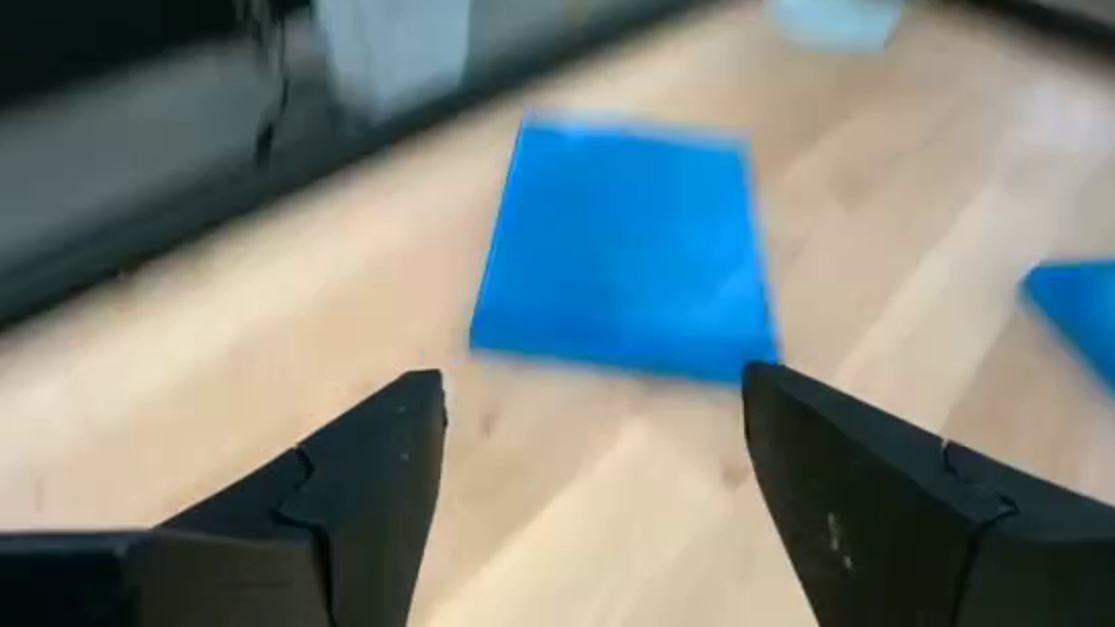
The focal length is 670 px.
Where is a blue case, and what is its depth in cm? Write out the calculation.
Location: (626, 265)
Opposite edges: (496, 227), (761, 265)
Size in the image = √((761 − 496)² + (265 − 227)²) = 268 px
Actual size ≈ 13.5 cm
Depth = focal length × actual size / size in the image = 670 × 13.5 / 268 = 33.8 cm
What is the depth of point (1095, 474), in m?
0.278
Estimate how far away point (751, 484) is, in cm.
26.7
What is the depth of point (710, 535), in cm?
25.1
